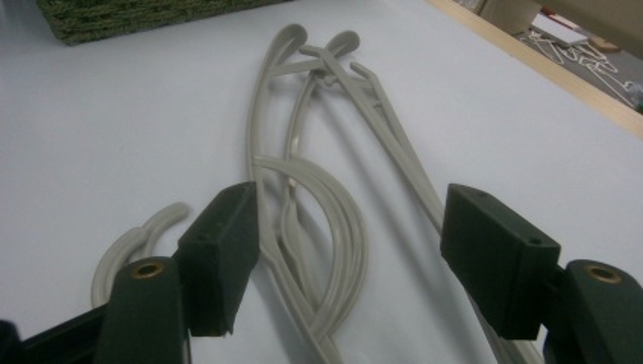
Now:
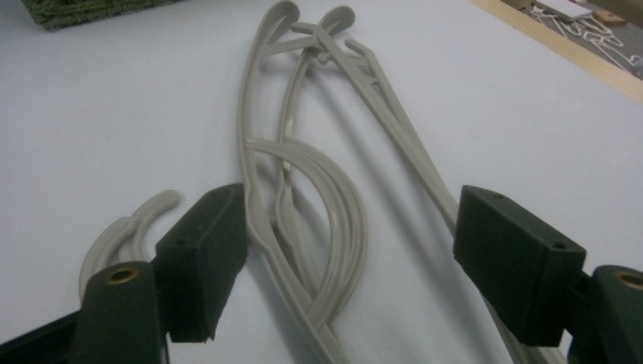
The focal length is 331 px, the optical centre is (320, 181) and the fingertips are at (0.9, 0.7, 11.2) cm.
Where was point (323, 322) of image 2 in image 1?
[325, 334]
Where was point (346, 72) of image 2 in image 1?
[350, 93]
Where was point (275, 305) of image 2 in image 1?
[278, 319]
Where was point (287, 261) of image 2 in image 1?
[291, 275]
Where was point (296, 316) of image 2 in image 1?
[299, 328]
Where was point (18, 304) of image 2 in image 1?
[32, 308]
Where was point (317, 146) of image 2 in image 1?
[322, 164]
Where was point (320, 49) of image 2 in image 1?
[326, 71]
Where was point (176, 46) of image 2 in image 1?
[188, 63]
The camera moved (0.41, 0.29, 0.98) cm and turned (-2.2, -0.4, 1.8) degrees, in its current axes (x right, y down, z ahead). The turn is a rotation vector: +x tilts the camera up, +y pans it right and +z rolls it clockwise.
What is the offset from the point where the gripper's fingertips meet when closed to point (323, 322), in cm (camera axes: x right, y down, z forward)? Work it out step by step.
Same point in image 1: (325, 334)
Lens distortion: small
Corrected for the turn = (325, 334) rotated by (2.2, 0.4, -1.8) degrees = (332, 319)
Parallax in x = 332 − 323 = 9 px, too small to triangulate
Depth by eye ≈ 16.2 cm
Right of the camera = (x − centre x) × depth ÷ focal length = (323 − 320) × 16.2 ÷ 331 = 0.1 cm
Down from the camera = (y − centre y) × depth ÷ focal length = (322 − 181) × 16.2 ÷ 331 = 6.9 cm
Offset = (right, down, depth) − fingertips = (0.1, 6.9, 16.2) − (0.9, 0.7, 11.2) = (-0.8, 6.2, 5.0) cm
Would the fingertips close on that exact spot? no
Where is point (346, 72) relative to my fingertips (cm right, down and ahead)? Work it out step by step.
Same point in image 1: (350, 93)
Lens distortion: small
Corrected for the turn = (350, 93) rotated by (2.2, 0.4, -1.8) degrees = (350, 78)
Parallax in y = 78 − 72 = 6 px, too small to triangulate
Depth by eye ≈ 27.5 cm
Right of the camera ≈ 2.1 cm
Down from the camera ≈ -9.2 cm
Offset = (right, down, depth) − fingertips = (2.1, -9.2, 27.5) − (0.9, 0.7, 11.2) = (1.2, -9.9, 16.3) cm
Would the fingertips close on that exact spot? no
